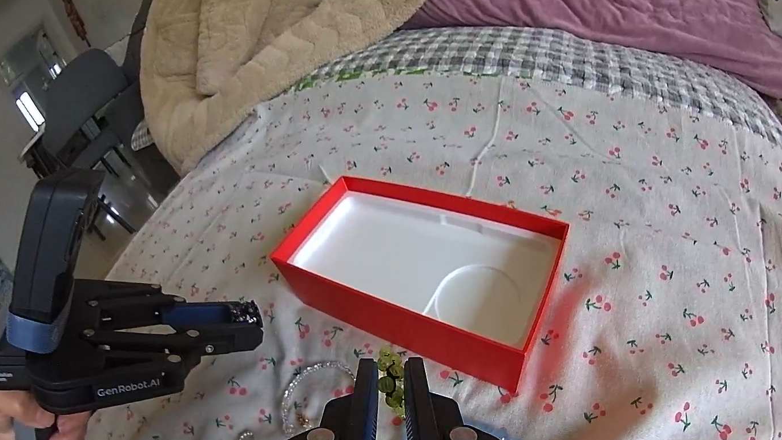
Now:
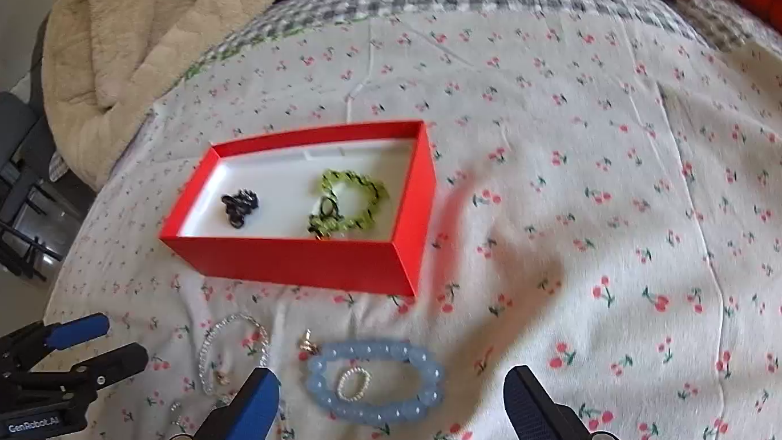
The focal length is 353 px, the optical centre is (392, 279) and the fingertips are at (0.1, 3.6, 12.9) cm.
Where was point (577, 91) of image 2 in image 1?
[691, 203]
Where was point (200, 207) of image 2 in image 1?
[317, 239]
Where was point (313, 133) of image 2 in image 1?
[452, 199]
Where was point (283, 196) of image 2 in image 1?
[411, 256]
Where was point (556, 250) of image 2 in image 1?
[652, 371]
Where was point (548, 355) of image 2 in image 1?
out of view
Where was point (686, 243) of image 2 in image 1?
[756, 376]
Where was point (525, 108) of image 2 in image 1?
[643, 213]
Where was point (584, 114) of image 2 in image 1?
[694, 230]
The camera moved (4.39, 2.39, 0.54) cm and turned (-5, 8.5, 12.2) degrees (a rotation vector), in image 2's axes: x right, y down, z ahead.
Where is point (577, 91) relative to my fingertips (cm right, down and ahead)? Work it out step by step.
Match in image 1: (691, 203)
Lens distortion: too large to triangulate
Depth by eye ≈ 23.2 cm
Right of the camera ≈ 15.4 cm
Down from the camera ≈ -15.6 cm
From the fingertips = (right, down, depth) - fingertips = (15.4, -15.6, 23.2) - (0.1, 3.6, 12.9) = (15.3, -19.2, 10.3) cm
Would closing now pinch that exact spot? no
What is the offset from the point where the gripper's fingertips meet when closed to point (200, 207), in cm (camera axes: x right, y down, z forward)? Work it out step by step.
Match in image 1: (317, 239)
Lens distortion: too large to triangulate
Depth by eye ≈ 23.8 cm
Right of the camera ≈ -14.7 cm
Down from the camera ≈ -5.5 cm
From the fingertips = (right, down, depth) - fingertips = (-14.7, -5.5, 23.8) - (0.1, 3.6, 12.9) = (-14.8, -9.1, 10.9) cm
Would closing now pinch that exact spot? no
